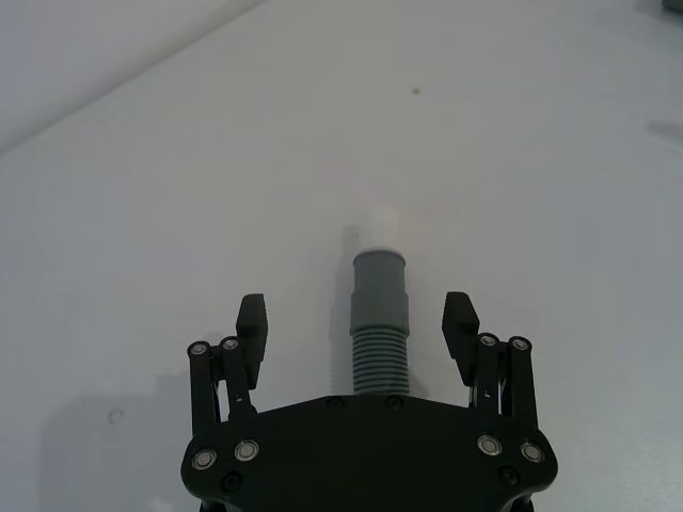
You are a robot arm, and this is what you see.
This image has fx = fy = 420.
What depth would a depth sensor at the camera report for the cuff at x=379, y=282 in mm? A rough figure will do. 192 mm, roughly.
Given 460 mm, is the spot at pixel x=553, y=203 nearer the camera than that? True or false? true
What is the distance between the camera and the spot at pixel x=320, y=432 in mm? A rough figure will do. Somewhere near 103 mm.
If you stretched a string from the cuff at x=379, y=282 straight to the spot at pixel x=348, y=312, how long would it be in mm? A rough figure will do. About 41 mm, straight-line.
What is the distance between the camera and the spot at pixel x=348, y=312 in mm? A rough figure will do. Estimated at 226 mm.
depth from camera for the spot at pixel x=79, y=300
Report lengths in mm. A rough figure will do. Somewhere near 252 mm.
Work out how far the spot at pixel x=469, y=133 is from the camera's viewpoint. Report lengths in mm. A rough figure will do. Roughly 279 mm from the viewpoint.
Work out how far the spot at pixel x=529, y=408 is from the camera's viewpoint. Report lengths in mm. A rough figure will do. About 124 mm.
